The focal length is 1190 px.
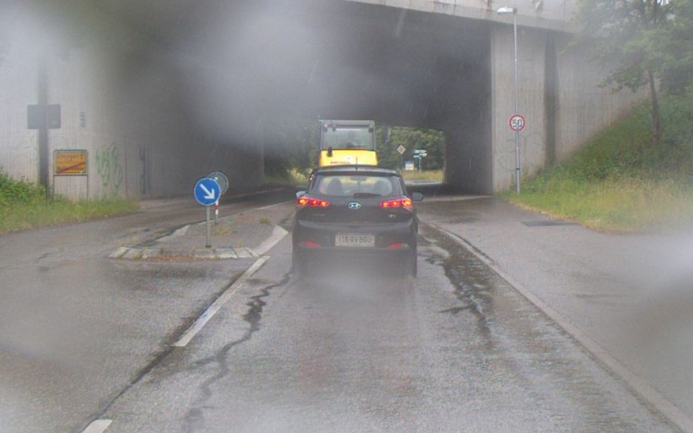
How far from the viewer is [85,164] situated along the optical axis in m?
34.6

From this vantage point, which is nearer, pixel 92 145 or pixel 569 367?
pixel 569 367

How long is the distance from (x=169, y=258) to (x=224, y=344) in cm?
162

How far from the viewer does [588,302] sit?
12.9 meters

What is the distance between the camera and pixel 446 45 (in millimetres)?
50582

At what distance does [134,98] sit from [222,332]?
28365 mm

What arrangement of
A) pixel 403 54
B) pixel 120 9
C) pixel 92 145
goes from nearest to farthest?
pixel 92 145, pixel 120 9, pixel 403 54

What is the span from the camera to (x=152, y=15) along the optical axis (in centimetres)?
4519

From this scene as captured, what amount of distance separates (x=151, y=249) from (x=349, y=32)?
30.2 meters

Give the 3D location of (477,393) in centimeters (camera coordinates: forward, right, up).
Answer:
(802, 88, -113)

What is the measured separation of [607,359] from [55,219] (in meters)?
22.4

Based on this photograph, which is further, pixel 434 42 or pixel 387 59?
pixel 387 59

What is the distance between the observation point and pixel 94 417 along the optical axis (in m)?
7.23

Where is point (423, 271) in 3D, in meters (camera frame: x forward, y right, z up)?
(15.60, 1.00, -0.68)

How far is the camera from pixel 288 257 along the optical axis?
63.5 feet

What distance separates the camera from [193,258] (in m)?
18.7

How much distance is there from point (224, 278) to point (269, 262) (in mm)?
938

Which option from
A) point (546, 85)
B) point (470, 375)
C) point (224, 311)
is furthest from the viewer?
point (546, 85)

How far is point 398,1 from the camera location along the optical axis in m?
43.7

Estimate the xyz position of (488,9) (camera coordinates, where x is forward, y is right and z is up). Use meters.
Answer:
(45.92, 5.55, 7.66)

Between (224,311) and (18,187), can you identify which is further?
(18,187)

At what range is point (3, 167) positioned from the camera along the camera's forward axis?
3714cm

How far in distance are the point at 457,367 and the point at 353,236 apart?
6.61 meters
